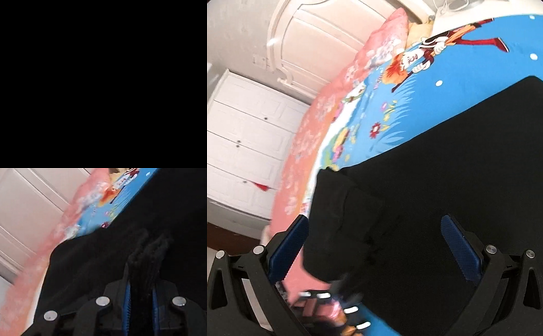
How much further away from here is the spot at pixel (69, 197) than the spot at pixel (88, 190) in cm? Roughly is fine.
The additional distance from the camera to the spot at pixel (69, 197), beyond the spot at pixel (88, 190), is 31 cm.
What's the depth to the spot at pixel (40, 260) in cm? Roughly is fine.
The distance from the camera to the spot at pixel (40, 260) is 94 cm.
What distance is the spot at pixel (198, 241) from the camera at in cm? Roughly is fine.
Judging by eye, the spot at pixel (198, 241) is 13 cm from the camera.
Distance of the spot at pixel (172, 324) from the lens in cm? Roughly is fine.
Seen from the camera, the spot at pixel (172, 324) lies at a depth of 7 cm.
How far from the camera would you say the spot at pixel (58, 316) is in cm? Roughly is fine.
The distance between the lens and the spot at pixel (58, 316) is 8 cm.
